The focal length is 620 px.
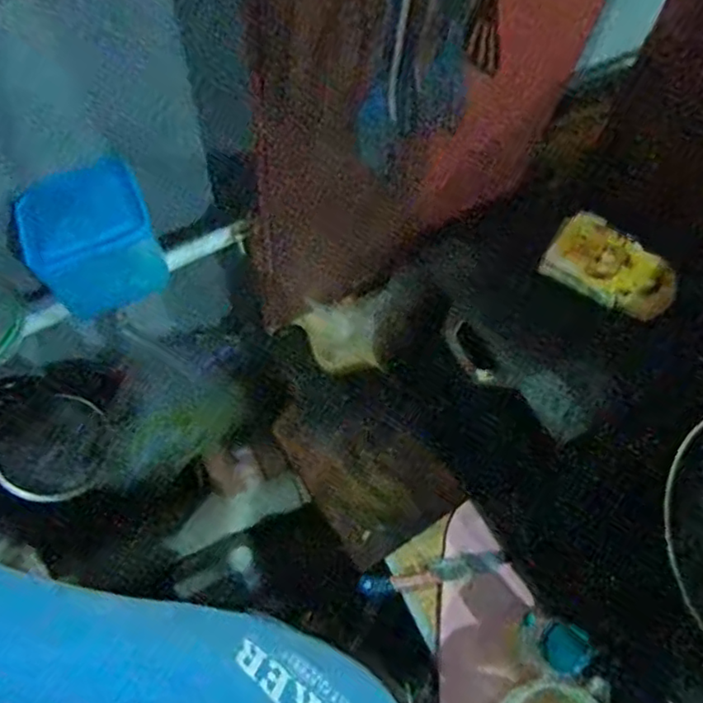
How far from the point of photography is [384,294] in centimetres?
89.4

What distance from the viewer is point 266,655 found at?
0.36 meters

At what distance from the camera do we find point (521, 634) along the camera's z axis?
2.388ft

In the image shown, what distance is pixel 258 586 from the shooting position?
122.4cm

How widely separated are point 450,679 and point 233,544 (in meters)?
0.63

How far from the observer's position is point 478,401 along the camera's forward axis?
850 millimetres

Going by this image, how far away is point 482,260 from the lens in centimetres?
88.9

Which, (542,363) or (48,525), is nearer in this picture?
(542,363)

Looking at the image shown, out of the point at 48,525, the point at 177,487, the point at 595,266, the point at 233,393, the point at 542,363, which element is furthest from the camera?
the point at 177,487

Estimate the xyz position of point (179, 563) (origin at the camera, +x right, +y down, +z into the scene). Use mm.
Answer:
(-344, 424, 1225)

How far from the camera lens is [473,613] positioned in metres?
0.76

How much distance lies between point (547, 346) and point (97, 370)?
0.64 meters

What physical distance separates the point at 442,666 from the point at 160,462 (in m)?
0.57

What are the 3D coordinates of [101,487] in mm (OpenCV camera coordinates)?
(-398, 216, 973)

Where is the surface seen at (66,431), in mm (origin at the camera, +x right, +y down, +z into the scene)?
(-416, 117, 890)

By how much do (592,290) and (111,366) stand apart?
2.188 ft

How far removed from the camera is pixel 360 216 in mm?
891

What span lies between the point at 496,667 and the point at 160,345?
62.8cm

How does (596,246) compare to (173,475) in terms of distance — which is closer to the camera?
(596,246)

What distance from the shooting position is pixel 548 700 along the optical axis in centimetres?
68.0

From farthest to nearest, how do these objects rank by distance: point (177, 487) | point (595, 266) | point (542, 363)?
point (177, 487) → point (542, 363) → point (595, 266)

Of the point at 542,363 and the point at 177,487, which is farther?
the point at 177,487

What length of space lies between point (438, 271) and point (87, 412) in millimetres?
551
